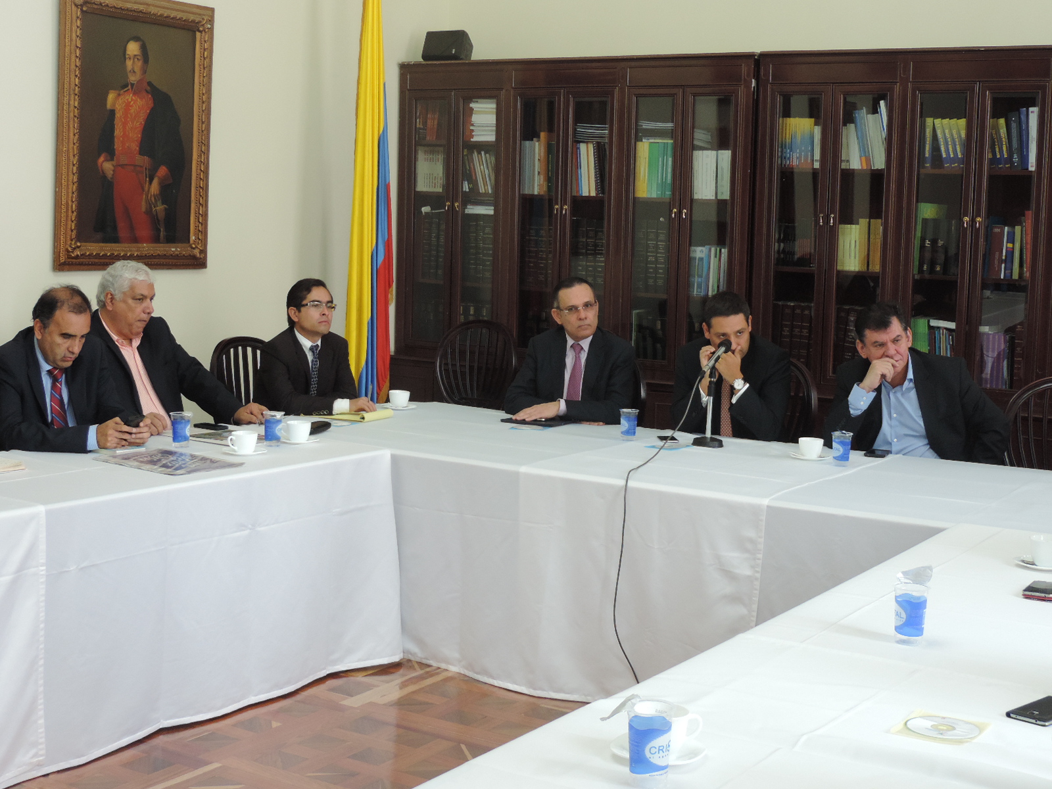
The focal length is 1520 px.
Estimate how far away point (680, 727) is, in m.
2.352
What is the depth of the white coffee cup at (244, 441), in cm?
517.7
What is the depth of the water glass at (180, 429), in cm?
535.9
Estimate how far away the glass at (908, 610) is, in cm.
305.9
